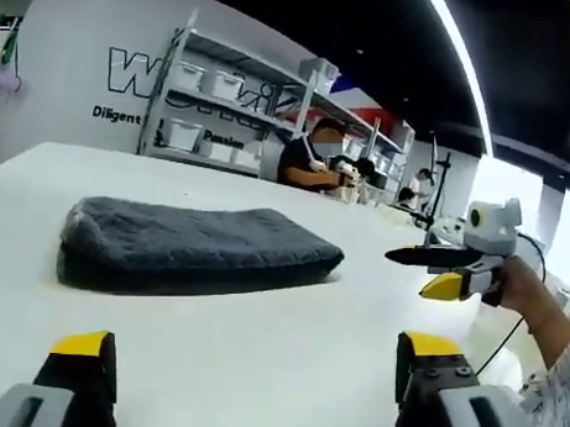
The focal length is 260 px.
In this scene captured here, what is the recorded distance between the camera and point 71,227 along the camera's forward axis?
16.1 centimetres

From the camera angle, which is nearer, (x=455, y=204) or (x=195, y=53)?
(x=195, y=53)

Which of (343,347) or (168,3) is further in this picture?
(168,3)

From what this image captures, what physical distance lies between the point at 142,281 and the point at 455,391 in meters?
0.239

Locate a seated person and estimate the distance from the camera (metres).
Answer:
[310,161], 1.747 metres

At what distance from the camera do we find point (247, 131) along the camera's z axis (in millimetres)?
3136

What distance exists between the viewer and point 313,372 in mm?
179

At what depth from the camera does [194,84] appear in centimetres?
202.1

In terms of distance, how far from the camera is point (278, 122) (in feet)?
8.715

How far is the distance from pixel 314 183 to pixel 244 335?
4.907 ft

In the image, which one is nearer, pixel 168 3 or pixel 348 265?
pixel 348 265

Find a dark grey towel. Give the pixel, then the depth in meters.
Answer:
[194, 247], 0.240 meters

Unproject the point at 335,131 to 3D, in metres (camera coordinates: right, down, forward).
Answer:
(0.368, -0.587, 1.786)

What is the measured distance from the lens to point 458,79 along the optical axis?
295.7 centimetres

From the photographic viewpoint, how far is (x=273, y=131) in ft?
10.919

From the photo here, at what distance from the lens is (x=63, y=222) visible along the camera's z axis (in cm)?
24.6

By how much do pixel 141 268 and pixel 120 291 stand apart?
0.031 m

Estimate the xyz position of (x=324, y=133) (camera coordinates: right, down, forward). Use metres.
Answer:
(0.288, -0.569, 1.798)

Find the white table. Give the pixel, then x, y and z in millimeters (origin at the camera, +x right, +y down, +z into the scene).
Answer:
[250, 374], at (-23, 114, 159)

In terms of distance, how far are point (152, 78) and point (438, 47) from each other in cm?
347.7
